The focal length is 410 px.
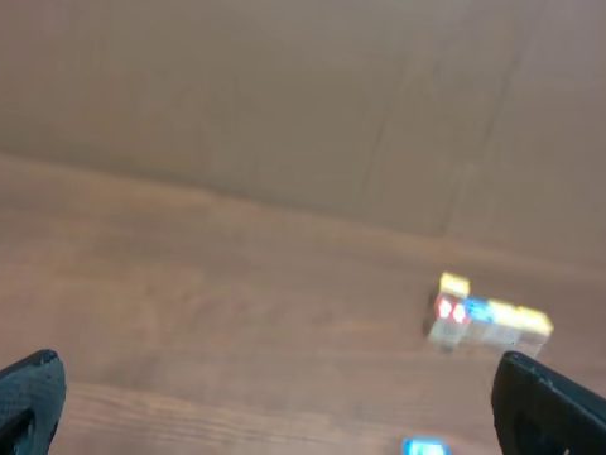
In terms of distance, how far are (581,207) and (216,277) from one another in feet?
1.909

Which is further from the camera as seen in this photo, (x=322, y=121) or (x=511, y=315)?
(x=322, y=121)

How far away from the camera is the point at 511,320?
0.431 meters

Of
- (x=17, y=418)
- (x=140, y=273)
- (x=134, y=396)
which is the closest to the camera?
(x=17, y=418)

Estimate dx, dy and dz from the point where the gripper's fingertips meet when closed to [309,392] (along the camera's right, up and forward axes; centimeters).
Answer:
(1.3, -9.5, 22.8)

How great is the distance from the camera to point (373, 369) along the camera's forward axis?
1.183 feet

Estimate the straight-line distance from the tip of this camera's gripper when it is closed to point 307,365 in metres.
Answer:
0.265

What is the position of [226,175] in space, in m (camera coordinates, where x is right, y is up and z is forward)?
(-0.117, 0.080, 0.617)

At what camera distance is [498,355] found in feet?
1.374

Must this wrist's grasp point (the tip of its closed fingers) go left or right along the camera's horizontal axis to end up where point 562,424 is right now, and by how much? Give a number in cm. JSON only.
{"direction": "right", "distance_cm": 5.1}

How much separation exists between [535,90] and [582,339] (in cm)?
32.9

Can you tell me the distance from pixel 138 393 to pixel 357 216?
447 mm

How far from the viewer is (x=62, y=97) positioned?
56.1 cm

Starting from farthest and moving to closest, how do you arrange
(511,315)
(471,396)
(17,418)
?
(511,315) > (471,396) > (17,418)

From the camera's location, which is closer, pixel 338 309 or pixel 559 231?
pixel 338 309

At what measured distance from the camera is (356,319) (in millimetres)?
420

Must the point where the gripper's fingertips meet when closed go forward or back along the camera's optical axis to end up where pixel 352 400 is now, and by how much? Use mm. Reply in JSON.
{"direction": "forward", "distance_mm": 230}

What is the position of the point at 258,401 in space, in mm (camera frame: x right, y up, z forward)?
(-34, -129, 302)

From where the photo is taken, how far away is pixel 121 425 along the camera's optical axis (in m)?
0.258

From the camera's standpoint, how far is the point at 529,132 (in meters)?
0.608

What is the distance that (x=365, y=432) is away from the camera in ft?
0.986

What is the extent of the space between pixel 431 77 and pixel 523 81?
0.126 m

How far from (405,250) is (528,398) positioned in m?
0.514

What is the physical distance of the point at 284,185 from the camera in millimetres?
627

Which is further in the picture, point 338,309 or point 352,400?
point 338,309

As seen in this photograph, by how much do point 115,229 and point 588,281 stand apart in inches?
26.08

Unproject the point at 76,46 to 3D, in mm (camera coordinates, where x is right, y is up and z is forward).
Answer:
(-308, 246, 532)
